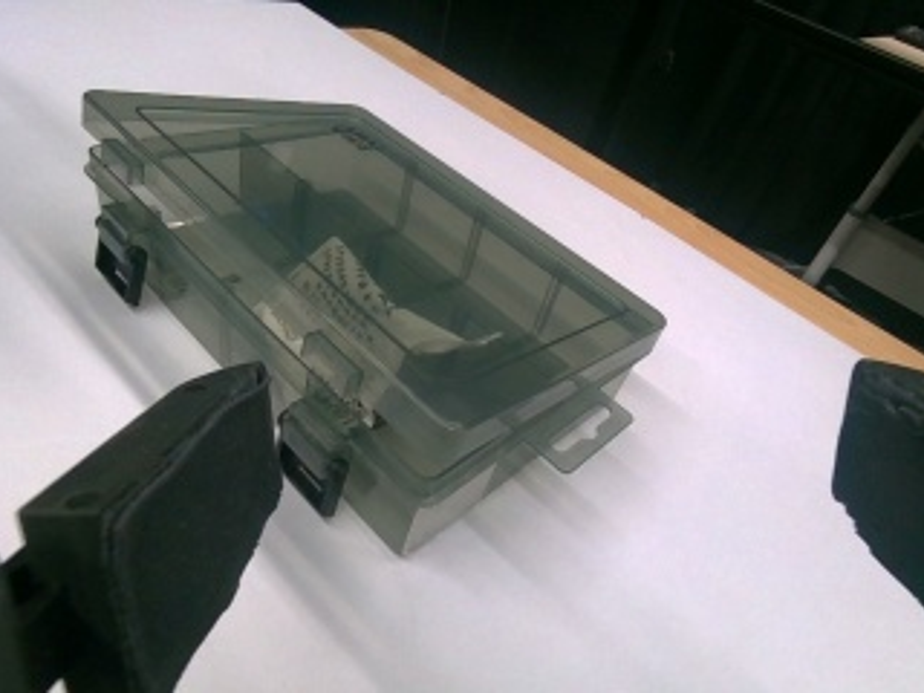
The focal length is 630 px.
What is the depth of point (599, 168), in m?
0.536
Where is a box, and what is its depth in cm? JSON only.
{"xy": [449, 342], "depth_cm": 19.3}
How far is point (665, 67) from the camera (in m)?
1.513
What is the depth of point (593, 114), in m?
1.495
